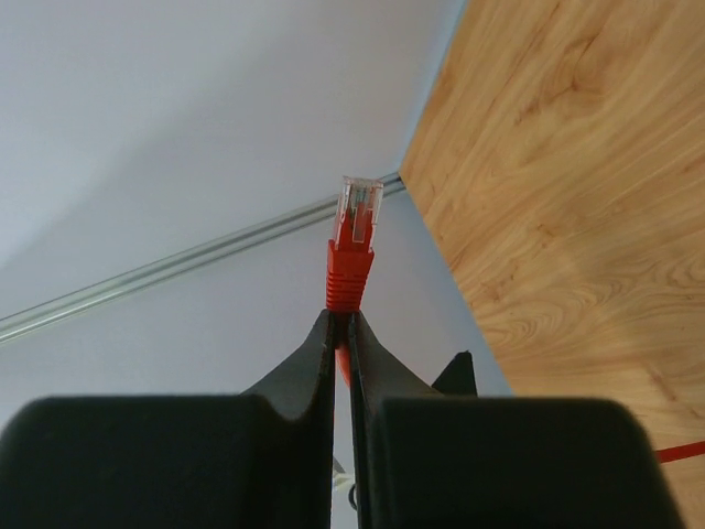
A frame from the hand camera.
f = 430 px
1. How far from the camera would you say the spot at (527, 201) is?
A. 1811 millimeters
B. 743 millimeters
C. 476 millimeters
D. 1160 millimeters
C
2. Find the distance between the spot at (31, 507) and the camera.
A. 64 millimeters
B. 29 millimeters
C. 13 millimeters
B
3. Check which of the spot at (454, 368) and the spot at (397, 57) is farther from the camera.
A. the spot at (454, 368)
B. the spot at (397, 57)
B
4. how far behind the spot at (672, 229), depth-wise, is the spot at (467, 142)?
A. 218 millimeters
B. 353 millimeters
A
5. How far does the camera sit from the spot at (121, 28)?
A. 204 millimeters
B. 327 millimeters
B
